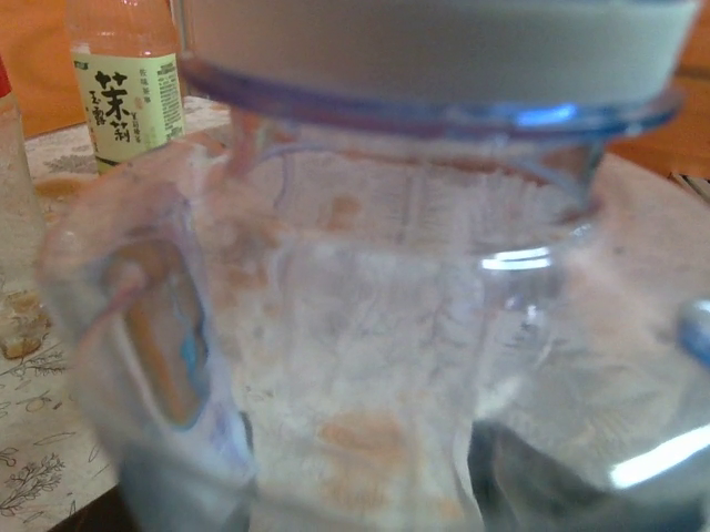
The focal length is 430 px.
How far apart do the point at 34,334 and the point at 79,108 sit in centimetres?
45.3

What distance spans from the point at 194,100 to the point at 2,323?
52.5cm

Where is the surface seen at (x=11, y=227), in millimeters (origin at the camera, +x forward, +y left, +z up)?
(193, 155, 17)

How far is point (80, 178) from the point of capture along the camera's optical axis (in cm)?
38.8

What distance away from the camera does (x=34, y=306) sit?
240 mm

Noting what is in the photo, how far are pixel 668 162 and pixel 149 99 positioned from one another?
619mm

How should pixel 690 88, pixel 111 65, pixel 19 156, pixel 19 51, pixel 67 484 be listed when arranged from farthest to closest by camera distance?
pixel 690 88 → pixel 19 51 → pixel 111 65 → pixel 19 156 → pixel 67 484

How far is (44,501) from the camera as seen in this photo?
156 millimetres

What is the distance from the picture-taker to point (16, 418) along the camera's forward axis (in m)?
0.183

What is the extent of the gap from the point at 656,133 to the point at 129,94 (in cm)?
60.6

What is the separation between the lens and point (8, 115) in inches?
6.87

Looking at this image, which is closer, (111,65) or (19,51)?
(111,65)

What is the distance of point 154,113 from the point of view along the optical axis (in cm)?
29.9

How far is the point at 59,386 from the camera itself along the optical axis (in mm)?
198

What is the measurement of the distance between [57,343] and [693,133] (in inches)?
27.52

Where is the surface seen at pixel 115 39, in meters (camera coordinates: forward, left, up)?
(0.275, 0.154, 0.145)

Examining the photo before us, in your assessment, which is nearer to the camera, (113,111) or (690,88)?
(113,111)

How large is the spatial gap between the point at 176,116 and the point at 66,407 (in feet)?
0.707

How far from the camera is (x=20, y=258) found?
0.668ft

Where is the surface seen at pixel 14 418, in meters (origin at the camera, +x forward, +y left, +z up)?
(0.182, 0.145, -0.065)

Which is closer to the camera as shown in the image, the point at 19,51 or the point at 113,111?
the point at 113,111

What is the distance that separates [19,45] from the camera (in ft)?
1.544

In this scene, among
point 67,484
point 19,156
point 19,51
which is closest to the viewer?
point 67,484
